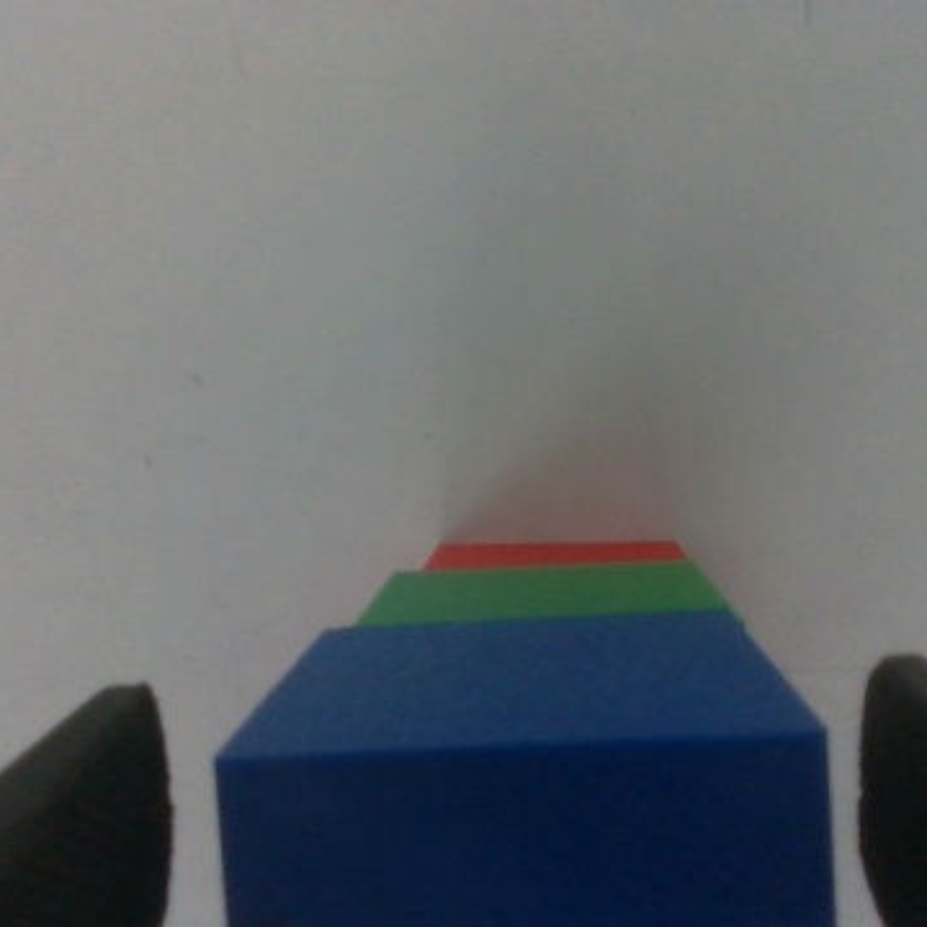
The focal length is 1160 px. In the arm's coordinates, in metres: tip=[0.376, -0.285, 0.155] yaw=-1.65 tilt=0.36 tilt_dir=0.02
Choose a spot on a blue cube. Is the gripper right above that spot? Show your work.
Blue cube: pixel (526, 771)
Going straight down, the gripper lands at: (535, 747)
Error right in the picture ≈ -0.002 m
Error up in the picture ≈ -0.002 m
Picture right, in the arm's axes = (cos(yaw), sin(yaw)) = (cos(-1.65), sin(-1.65)) = (-0.079, -0.997)
Picture up, in the arm's axes = (-sin(yaw), cos(yaw)) = (0.997, -0.079)
Move = error right × picture right + error up × picture up = -0.002 × (-0.079, -0.997) + (-0.002) × (0.997, -0.079) = (-0.002, 0.002) m
Target = tip + move = (0.376, -0.285) + (-0.002, 0.002) = (0.374, -0.283) m
Length of the move = √((-0.002)² + 0.002²) = 0.003 m
Lined up (within 0.02 m)? 0.003 < 0.02, so yes
